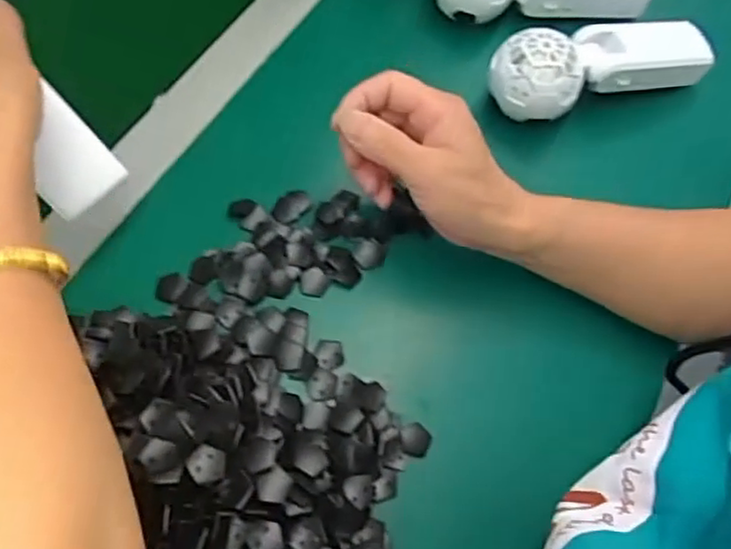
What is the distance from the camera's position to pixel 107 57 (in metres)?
0.64

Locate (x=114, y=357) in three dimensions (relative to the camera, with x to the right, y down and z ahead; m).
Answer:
(-0.141, 0.046, 0.367)

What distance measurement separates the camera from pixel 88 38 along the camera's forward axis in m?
0.62

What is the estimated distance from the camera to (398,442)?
0.38 meters

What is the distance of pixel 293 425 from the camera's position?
36.9 cm

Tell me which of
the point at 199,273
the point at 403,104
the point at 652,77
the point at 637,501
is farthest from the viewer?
the point at 652,77

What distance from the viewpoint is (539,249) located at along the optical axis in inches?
15.25

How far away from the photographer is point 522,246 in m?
0.39

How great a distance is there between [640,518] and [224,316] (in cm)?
24.5

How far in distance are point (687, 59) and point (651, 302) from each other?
0.21 m

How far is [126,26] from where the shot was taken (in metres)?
0.62

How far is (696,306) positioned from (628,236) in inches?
2.28

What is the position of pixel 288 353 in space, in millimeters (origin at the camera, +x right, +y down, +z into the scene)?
(-46, 47, 392)

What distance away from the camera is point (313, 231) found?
42.9 centimetres

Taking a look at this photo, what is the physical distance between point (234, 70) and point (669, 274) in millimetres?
333

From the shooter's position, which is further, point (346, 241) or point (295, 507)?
point (346, 241)

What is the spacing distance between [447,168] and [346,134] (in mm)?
59

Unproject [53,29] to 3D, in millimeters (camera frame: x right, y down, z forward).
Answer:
(-292, -230, 608)

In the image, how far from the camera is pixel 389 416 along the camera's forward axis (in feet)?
1.25

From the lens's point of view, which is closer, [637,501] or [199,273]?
[637,501]

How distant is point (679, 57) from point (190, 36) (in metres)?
0.44

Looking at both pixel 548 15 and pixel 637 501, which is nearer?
pixel 637 501

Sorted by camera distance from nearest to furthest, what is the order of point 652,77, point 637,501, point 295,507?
point 637,501 → point 295,507 → point 652,77
